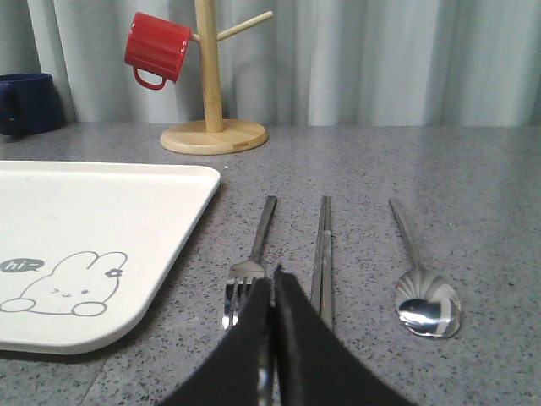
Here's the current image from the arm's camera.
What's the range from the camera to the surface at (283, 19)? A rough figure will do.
About 0.61 meters.
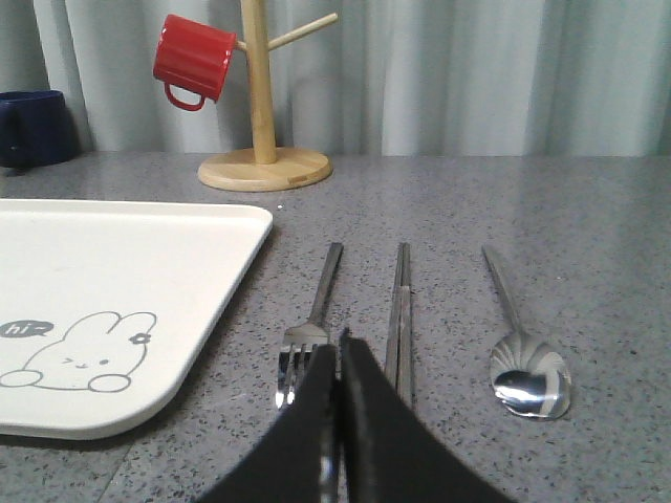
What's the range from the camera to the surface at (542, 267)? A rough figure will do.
About 0.37 meters.
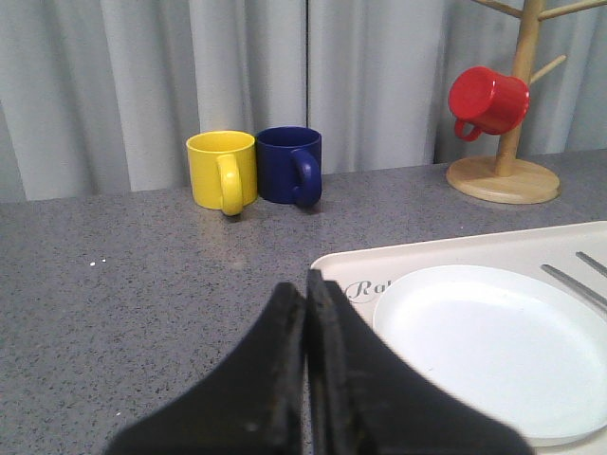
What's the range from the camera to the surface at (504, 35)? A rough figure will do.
About 0.67 meters.
